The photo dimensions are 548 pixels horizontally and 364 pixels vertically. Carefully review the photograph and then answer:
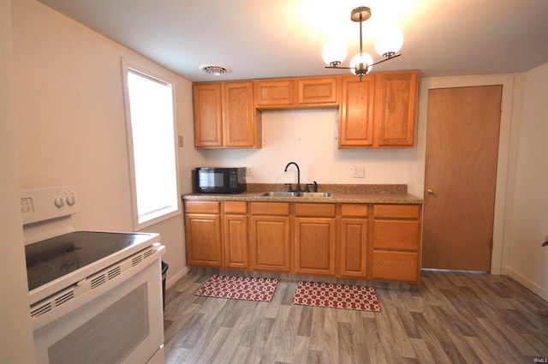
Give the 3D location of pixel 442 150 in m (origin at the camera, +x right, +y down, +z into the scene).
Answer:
(1.91, -0.36, 2.82)

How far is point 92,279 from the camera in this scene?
89 centimetres

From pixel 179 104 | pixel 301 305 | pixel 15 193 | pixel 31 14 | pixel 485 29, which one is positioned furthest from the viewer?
pixel 179 104

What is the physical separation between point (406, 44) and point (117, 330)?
8.45ft

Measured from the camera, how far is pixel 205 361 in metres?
1.63

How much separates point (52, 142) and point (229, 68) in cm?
162

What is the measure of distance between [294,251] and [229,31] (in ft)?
6.85

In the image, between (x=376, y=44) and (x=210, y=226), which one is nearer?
(x=376, y=44)

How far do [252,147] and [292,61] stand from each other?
1.06 meters

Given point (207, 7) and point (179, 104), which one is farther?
point (179, 104)

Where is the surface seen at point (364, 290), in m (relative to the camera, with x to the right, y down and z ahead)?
(0.91, 1.10, 2.51)

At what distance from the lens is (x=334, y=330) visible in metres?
1.92

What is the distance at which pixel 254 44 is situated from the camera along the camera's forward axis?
6.44ft

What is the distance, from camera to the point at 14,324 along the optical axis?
1.67ft

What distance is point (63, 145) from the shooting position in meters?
1.52

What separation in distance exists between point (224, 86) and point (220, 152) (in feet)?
2.75

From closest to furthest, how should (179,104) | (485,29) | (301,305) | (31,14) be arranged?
(31,14) → (485,29) → (301,305) → (179,104)

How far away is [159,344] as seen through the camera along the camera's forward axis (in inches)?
50.3

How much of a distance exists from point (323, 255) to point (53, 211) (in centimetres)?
221

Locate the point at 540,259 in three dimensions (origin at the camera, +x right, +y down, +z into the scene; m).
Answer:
(2.57, 0.75, 2.39)

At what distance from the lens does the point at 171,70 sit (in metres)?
2.56

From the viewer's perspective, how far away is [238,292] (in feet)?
8.12

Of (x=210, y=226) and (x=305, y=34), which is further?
(x=210, y=226)
